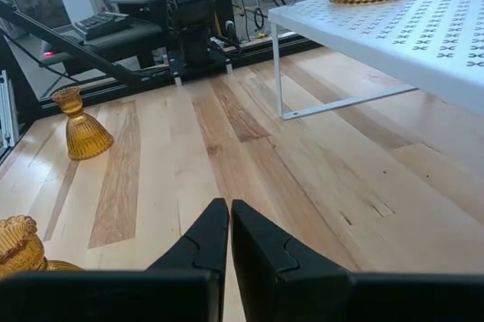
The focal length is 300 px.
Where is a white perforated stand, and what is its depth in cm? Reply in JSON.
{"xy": [417, 36], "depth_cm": 16.7}
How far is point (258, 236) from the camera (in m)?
0.07
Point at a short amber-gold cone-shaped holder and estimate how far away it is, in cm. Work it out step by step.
Location: (89, 140)
Edges: (73, 87), (93, 156)
Apparent size = sqrt((93 - 73)^2 + (156 - 87)^2) = 72 px
Physical size: about 10.0 cm
Distance from the camera = focal length * physical size / apparent size = 300 * 10.0 / 72 = 41.7 cm
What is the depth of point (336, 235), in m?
0.23
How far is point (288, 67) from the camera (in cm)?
54.9
